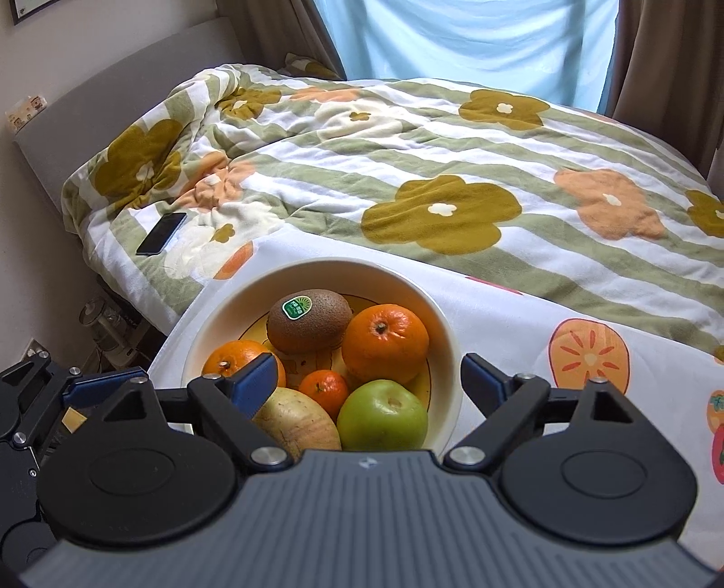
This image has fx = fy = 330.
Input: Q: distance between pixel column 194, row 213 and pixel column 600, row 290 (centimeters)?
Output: About 88 cm apart.
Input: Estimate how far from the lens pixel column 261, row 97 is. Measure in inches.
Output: I'd say 40 in.
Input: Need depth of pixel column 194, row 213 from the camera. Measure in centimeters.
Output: Its depth is about 75 cm.
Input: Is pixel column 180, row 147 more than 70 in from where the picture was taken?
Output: No
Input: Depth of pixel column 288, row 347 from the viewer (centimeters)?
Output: 23 cm from the camera.
